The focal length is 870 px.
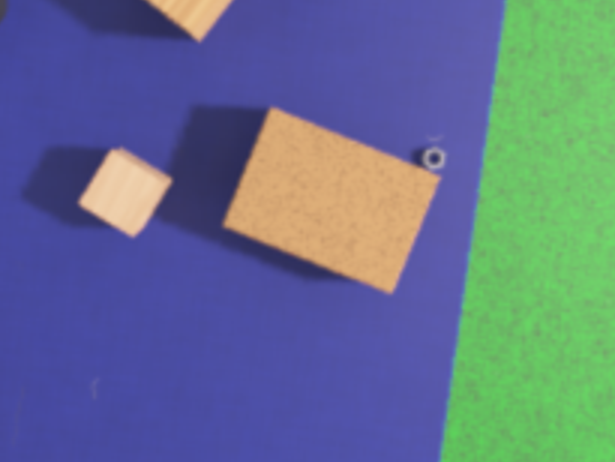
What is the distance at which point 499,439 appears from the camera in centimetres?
131.9

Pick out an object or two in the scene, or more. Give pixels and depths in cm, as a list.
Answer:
- cube [124, 190]: 40.4 cm
- box [331, 199]: 40.5 cm

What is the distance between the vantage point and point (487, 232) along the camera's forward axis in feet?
4.201

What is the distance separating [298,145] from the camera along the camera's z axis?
40.1 cm

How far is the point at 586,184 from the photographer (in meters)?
1.278

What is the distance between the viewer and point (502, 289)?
4.238 ft
